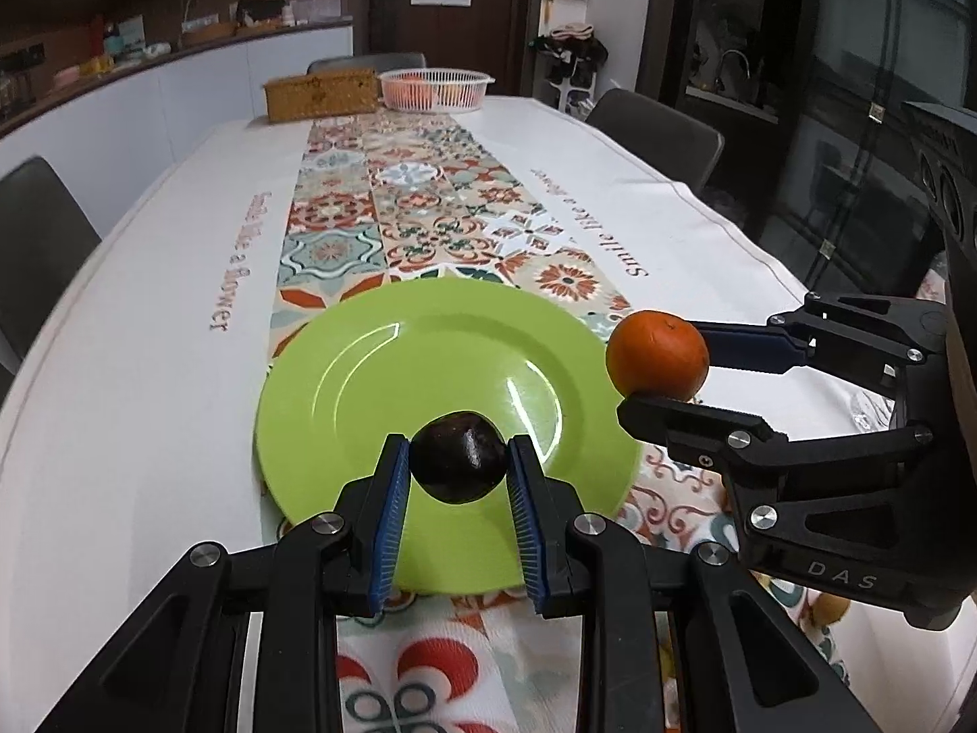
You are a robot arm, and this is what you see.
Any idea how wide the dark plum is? 2.7 centimeters
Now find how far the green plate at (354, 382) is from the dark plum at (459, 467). 15.5 centimeters
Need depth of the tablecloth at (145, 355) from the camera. 26.4 centimeters
